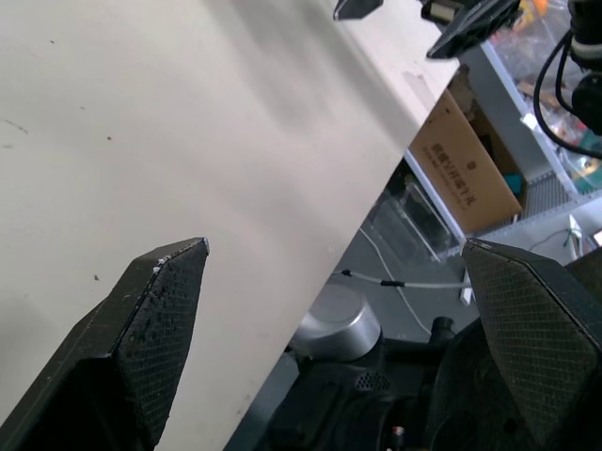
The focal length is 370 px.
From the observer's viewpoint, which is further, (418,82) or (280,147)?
(418,82)

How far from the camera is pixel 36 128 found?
0.142 metres

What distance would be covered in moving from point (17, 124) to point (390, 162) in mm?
279

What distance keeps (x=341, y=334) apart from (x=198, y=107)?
11.00 inches

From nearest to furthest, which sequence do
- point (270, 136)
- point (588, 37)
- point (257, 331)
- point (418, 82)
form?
point (257, 331), point (270, 136), point (588, 37), point (418, 82)

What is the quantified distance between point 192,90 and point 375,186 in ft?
0.536

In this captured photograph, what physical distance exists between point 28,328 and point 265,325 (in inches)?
3.76

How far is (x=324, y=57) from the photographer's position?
32.8 cm

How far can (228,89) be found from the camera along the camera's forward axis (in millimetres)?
226

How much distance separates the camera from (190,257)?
0.086 meters

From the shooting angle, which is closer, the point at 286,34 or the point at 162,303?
the point at 162,303

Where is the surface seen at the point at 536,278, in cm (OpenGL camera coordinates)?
(4.5, -1.0, -7.1)

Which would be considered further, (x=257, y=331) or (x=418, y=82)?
(x=418, y=82)

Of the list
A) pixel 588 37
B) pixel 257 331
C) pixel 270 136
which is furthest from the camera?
pixel 588 37

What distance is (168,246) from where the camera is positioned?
3.40 inches

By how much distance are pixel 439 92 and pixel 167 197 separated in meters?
0.494

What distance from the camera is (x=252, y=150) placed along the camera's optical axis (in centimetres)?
22.1

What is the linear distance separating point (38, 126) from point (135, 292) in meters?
0.118

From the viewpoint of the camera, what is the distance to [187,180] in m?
0.180

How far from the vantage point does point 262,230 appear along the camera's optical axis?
201 mm

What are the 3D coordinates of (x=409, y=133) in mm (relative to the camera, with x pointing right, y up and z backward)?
(115, 98, -398)

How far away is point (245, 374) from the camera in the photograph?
0.537ft

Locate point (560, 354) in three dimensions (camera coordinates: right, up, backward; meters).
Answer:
(0.044, -0.023, -0.063)
